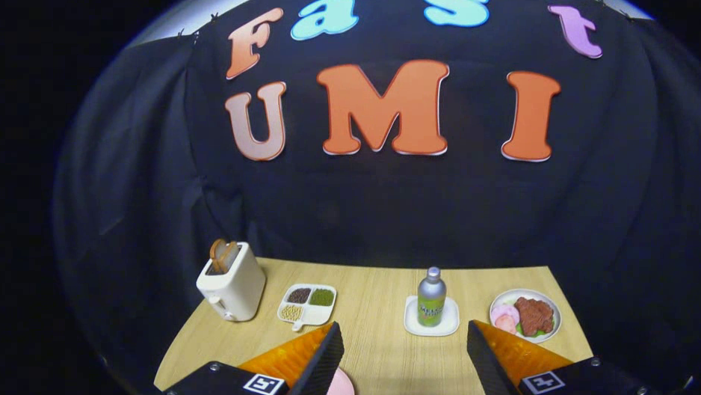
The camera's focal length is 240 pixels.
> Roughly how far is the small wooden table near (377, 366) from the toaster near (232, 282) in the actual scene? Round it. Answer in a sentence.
The direct distance between the small wooden table near (377, 366) and the toaster near (232, 282) works out to 41 centimetres.
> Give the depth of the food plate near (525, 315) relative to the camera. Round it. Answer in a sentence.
The food plate near (525, 315) is at a depth of 39 centimetres.
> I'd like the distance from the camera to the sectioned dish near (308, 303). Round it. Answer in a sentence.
The sectioned dish near (308, 303) appears at a camera distance of 60 centimetres.
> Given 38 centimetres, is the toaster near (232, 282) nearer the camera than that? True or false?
False
